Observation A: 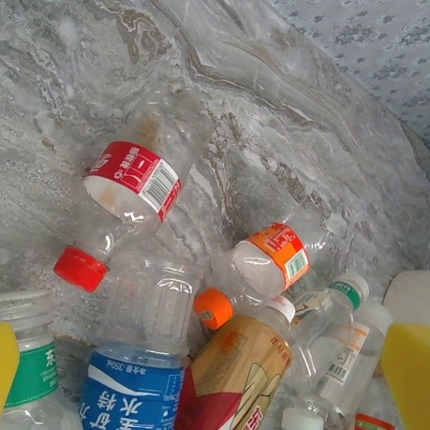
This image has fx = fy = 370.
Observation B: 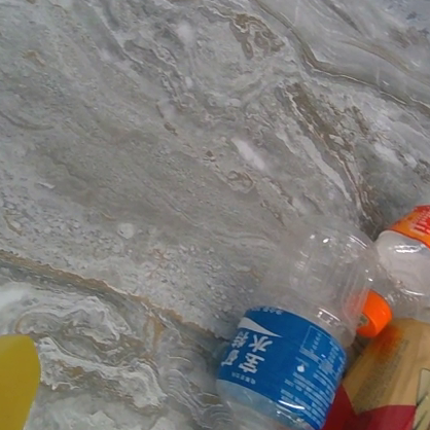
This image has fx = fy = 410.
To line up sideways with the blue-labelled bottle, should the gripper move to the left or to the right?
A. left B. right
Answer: B
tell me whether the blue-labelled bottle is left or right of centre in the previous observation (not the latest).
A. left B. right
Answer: A
